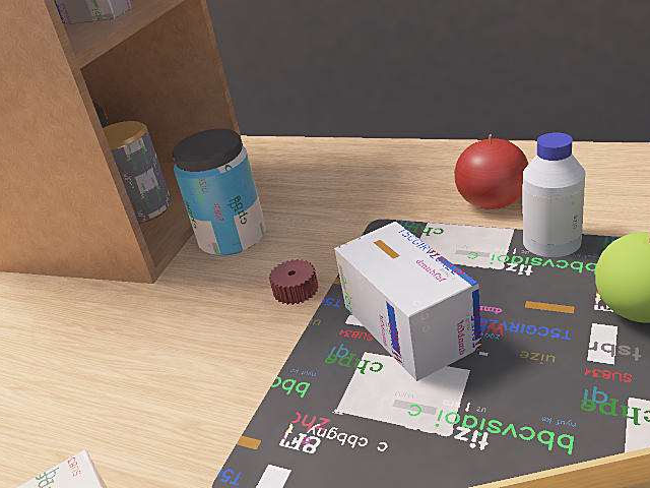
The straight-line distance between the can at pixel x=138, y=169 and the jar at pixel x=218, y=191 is 143 mm.
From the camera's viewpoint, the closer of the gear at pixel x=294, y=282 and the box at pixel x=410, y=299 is the box.
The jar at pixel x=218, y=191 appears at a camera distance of 702 mm.
